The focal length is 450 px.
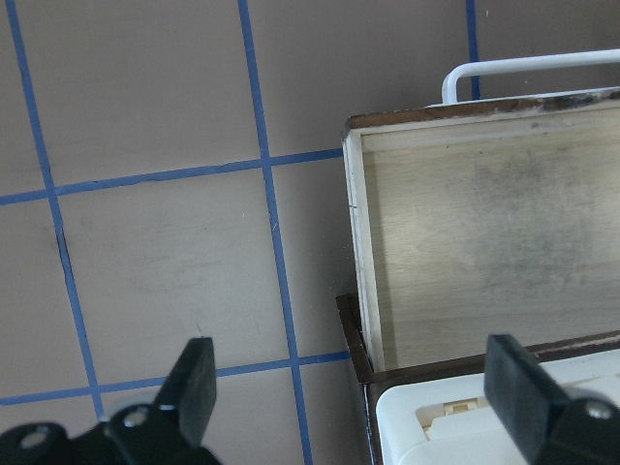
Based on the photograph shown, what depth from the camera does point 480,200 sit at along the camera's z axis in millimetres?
396

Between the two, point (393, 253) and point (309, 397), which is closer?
point (393, 253)

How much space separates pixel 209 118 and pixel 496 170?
0.299 meters

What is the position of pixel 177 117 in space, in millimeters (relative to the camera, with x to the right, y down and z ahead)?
(-153, -124, 493)

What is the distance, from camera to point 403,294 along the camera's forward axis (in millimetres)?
399

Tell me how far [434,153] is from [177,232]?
294 mm

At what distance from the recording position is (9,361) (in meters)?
0.528

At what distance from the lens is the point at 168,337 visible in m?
0.530

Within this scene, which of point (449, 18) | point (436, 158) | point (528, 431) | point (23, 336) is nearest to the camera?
point (528, 431)

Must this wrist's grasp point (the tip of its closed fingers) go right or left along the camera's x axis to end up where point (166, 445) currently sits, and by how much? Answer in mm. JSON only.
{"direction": "left", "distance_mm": 40}

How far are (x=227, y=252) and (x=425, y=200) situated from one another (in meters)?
0.238

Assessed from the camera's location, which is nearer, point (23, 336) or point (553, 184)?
point (553, 184)

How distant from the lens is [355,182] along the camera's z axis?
0.355 m

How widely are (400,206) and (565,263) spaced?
0.509 feet

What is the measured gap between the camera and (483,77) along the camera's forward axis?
498 millimetres

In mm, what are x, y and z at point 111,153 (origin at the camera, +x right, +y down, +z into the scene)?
(-226, -85, 496)

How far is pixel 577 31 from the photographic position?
0.495 meters

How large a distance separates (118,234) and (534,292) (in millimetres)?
433

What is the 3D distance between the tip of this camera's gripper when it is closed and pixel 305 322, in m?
0.380

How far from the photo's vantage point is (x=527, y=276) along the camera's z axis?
0.400m

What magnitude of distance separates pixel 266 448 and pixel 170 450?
52.8cm

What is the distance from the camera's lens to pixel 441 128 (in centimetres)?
34.8

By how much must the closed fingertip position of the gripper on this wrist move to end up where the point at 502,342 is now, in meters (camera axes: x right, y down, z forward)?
(0.043, -0.006, -0.025)

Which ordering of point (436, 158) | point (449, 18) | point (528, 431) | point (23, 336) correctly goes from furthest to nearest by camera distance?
1. point (23, 336)
2. point (449, 18)
3. point (436, 158)
4. point (528, 431)

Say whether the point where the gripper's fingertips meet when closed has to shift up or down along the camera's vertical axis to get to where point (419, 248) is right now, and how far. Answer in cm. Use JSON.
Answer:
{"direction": "up", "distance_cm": 2.4}

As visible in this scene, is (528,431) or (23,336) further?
(23,336)

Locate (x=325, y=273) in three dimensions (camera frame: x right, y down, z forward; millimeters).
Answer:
(9, 49, 524)
